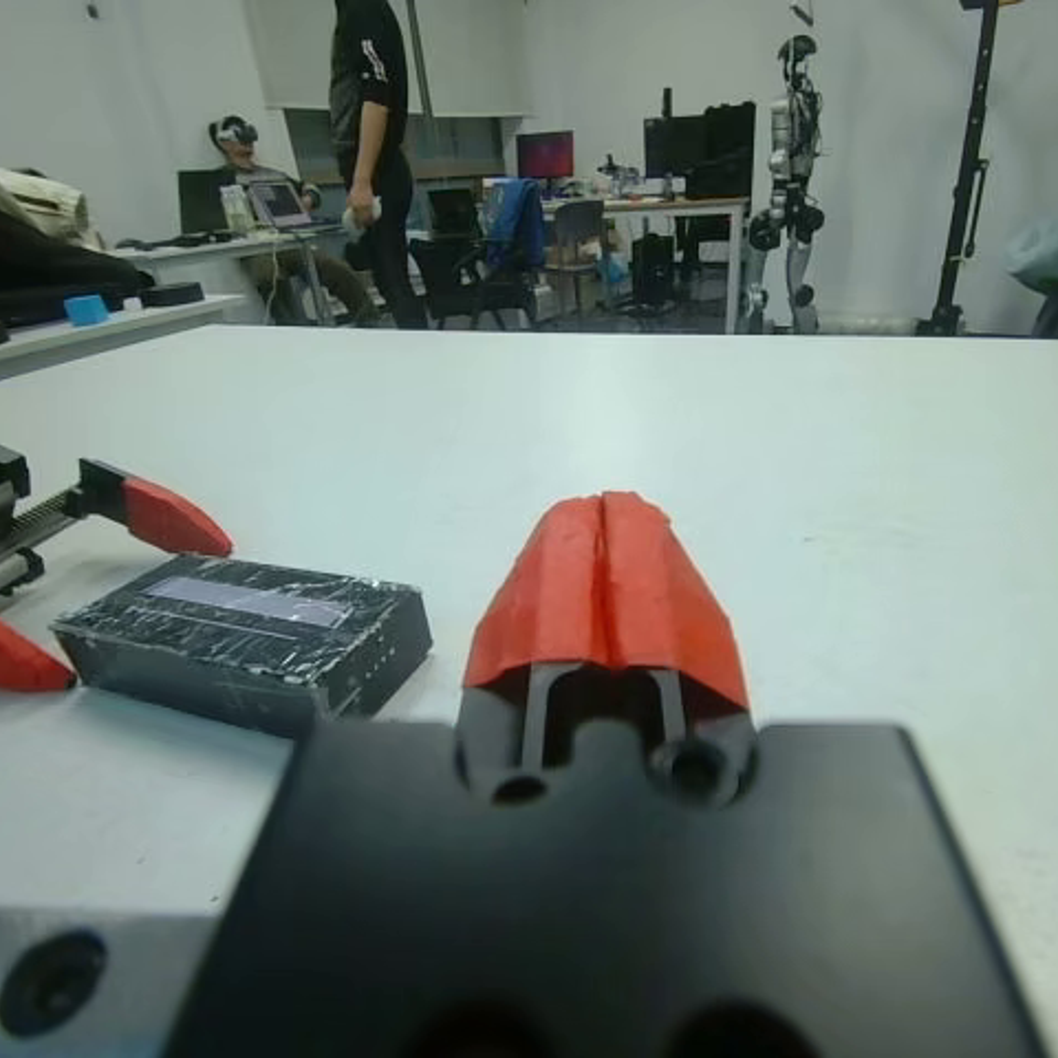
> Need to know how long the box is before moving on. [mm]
120 millimeters.
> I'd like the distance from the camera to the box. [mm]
208 millimeters.
